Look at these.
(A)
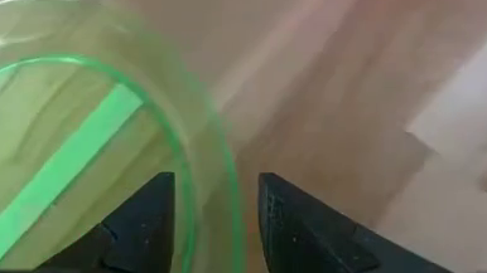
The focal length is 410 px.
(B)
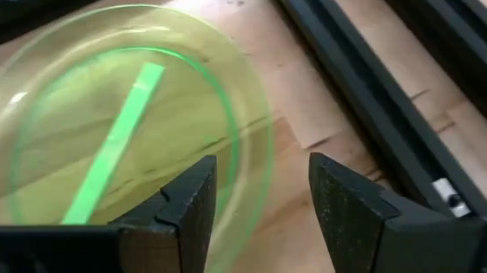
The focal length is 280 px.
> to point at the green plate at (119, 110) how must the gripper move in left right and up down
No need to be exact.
8 centimeters to the left and 1 centimeter up.
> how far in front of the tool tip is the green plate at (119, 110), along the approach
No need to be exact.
Around 5 centimeters.
